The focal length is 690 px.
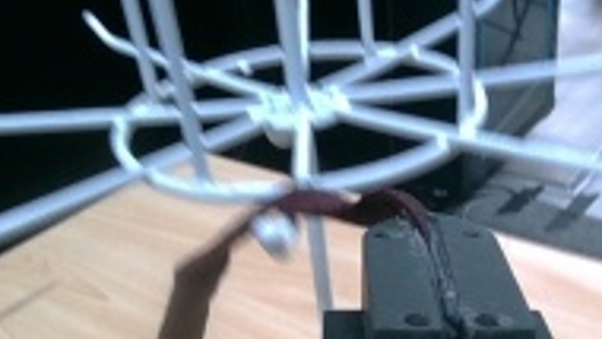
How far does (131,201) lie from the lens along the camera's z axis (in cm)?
60.6

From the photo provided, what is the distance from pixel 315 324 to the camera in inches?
16.35

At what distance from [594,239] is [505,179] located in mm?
371

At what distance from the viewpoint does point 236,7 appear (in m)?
1.281

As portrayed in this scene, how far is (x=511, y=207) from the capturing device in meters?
1.766

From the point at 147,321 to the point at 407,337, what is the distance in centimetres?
39.3

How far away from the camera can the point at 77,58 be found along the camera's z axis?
107.3 centimetres

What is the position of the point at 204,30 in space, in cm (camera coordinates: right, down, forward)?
(-16.6, -24.5, 128.0)

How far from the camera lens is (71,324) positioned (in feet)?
1.500

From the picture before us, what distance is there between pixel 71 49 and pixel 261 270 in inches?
27.54

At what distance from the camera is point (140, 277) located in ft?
1.623

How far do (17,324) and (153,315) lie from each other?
9.3cm

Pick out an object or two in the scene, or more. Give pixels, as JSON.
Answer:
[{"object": "strap", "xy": [182, 321]}]

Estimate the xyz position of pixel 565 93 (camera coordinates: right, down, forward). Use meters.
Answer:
(0.918, -0.263, 2.340)

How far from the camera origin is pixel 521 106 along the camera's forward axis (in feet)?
6.808
